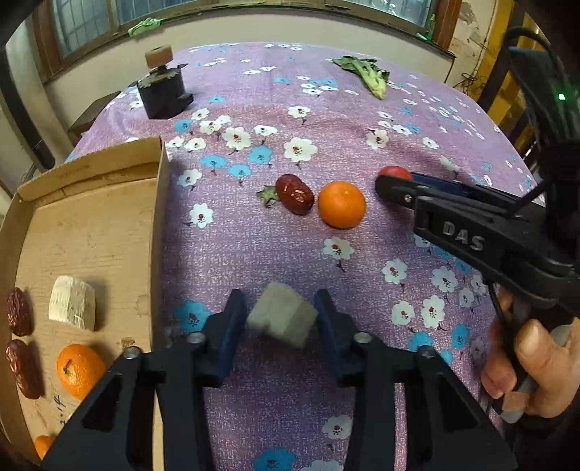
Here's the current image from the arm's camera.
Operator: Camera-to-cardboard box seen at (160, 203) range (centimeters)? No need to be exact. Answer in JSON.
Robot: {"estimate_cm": 13}
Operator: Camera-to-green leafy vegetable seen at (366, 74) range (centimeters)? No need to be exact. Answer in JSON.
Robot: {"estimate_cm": 28}
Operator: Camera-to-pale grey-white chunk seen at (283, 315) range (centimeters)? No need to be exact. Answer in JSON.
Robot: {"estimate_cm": 10}
